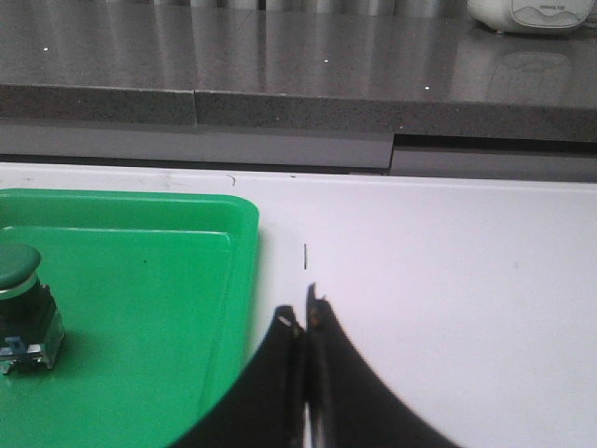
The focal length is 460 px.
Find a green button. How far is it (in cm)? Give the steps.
Location: (20, 302)
Edges: (32, 246), (32, 364)
Apparent size = 364 − 246 = 118 px
Physical size ≈ 7.2 cm
Distance = focal length × physical size / apparent size = 460 × 7.2 / 118 = 28.1 cm
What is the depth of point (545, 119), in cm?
50.0
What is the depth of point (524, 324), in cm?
34.2
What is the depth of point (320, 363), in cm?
8.4
